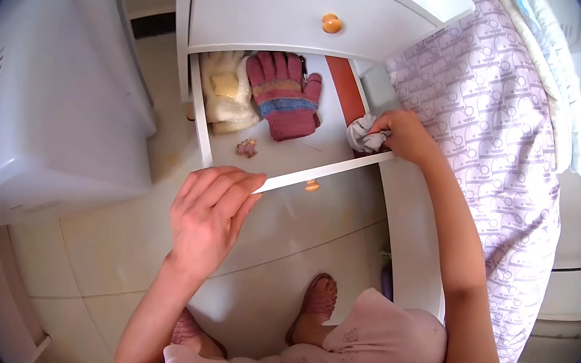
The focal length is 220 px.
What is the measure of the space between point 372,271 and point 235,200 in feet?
1.907

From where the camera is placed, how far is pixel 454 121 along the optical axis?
9.59 inches

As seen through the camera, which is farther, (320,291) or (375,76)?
(320,291)

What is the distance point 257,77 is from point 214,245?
0.864 feet

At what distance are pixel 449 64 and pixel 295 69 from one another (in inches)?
10.40

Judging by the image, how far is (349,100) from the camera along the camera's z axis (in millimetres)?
400

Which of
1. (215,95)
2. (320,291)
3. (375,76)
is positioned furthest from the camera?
(320,291)

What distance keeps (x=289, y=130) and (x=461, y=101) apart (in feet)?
0.870

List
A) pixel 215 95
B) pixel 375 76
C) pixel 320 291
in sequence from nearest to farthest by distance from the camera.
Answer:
pixel 215 95 < pixel 375 76 < pixel 320 291

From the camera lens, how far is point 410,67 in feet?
0.982

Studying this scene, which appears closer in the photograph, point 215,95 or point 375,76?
point 215,95

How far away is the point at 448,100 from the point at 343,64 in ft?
0.704

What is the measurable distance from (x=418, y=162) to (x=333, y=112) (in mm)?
201

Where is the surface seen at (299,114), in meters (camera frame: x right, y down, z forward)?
(0.014, -0.104, 0.338)

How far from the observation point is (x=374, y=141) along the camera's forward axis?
0.322m

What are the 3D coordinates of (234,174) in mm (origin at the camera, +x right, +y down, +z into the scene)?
(-55, -7, 213)

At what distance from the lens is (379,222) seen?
24.89 inches

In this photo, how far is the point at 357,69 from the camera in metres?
0.365

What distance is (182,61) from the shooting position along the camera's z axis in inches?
8.40

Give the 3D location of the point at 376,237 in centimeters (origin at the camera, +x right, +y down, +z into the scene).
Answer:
(26.3, 17.0, 62.6)

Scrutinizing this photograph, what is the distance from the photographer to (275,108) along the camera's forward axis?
337 millimetres

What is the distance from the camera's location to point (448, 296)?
230 mm
